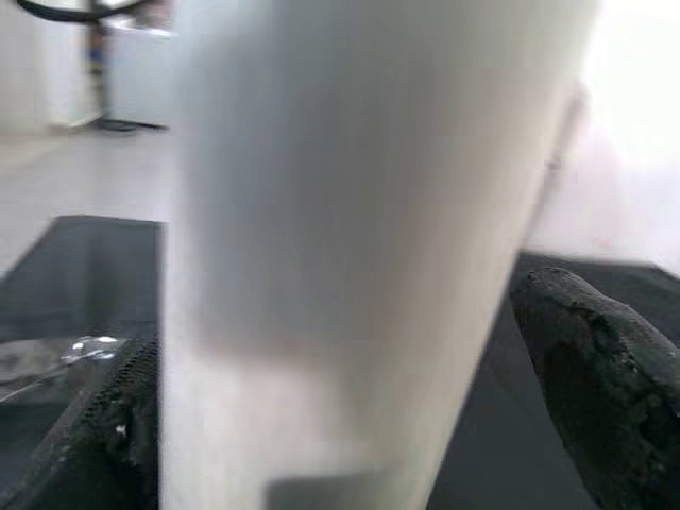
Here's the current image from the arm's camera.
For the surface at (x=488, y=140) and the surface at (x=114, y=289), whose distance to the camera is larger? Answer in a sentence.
Given the surface at (x=488, y=140) and the surface at (x=114, y=289), the farther one from the lens is the surface at (x=114, y=289).
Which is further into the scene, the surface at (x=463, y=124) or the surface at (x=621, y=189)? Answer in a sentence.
Measured from the camera, the farther of the surface at (x=463, y=124) and the surface at (x=621, y=189) is the surface at (x=621, y=189).
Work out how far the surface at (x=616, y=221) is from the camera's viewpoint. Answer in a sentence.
In camera coordinates, the surface at (x=616, y=221) has a depth of 57.9 cm.
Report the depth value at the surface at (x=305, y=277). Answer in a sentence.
Measured from the camera, the surface at (x=305, y=277) is 5.1 cm away.
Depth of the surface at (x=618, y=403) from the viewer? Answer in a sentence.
Seen from the camera, the surface at (x=618, y=403) lies at a depth of 6.2 cm.
